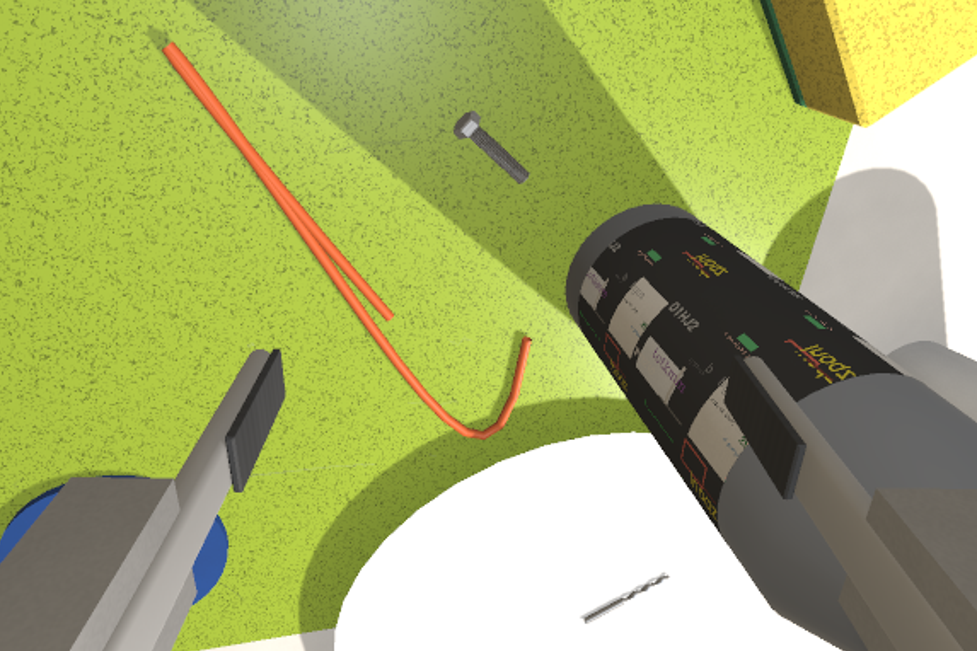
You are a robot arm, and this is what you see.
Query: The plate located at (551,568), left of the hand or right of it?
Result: I'd say right.
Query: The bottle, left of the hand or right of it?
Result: I'd say right.
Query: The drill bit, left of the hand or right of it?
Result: I'd say right.
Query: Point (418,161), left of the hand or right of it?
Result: I'd say left.
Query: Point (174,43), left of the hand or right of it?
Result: I'd say left.
